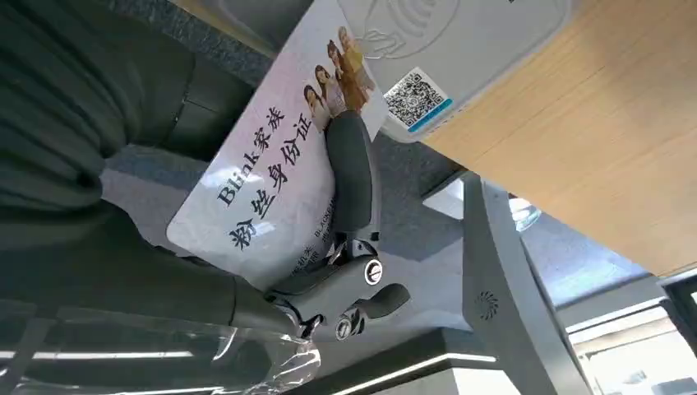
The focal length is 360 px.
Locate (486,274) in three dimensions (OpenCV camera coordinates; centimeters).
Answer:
(47.1, 25.4, 121.4)

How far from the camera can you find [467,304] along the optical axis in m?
1.237

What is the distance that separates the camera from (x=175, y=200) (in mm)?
1375

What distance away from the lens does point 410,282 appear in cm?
219.6

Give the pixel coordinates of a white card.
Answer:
(272, 173)

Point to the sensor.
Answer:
[460, 49]

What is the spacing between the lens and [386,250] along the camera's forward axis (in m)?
1.835

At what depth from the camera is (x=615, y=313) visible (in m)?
2.898

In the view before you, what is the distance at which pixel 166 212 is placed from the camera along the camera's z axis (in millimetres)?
1427

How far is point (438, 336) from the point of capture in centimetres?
306.0

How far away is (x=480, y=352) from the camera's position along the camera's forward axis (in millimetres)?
3180
